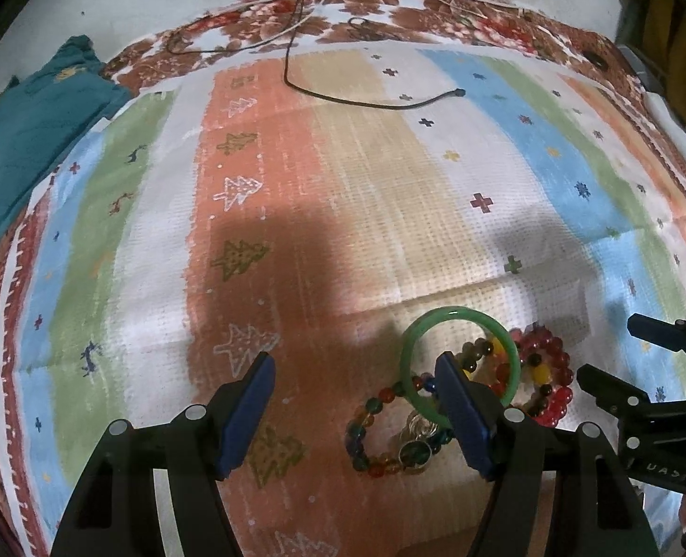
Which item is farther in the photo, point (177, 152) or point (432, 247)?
point (177, 152)

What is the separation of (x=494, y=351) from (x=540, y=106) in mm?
379

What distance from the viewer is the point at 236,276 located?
188 millimetres

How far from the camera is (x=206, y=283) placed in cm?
18.6

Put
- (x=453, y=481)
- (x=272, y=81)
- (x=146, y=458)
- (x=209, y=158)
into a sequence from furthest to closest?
(x=272, y=81)
(x=209, y=158)
(x=453, y=481)
(x=146, y=458)

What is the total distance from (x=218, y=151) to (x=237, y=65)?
0.229m

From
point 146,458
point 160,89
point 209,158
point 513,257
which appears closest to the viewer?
point 146,458

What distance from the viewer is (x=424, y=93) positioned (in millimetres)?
283

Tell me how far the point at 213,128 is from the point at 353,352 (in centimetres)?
27.3

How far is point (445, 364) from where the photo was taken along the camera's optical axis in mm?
102

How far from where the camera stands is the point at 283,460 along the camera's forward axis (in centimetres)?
13.8

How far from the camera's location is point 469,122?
0.259m

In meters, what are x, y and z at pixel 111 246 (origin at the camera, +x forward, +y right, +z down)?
(0.203, -0.216, -0.031)

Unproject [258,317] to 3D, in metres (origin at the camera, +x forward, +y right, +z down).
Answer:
(0.176, -0.054, 0.024)

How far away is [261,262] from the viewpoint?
0.632ft

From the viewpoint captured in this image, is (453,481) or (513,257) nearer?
(453,481)

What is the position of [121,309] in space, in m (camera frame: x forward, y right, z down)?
(0.176, -0.173, 0.023)

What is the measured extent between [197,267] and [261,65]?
33.2cm

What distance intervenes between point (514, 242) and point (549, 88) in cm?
41.9

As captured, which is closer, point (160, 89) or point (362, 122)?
point (362, 122)

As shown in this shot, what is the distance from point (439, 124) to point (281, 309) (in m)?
0.237

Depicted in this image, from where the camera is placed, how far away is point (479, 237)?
198mm

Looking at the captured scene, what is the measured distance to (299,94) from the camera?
0.282 metres
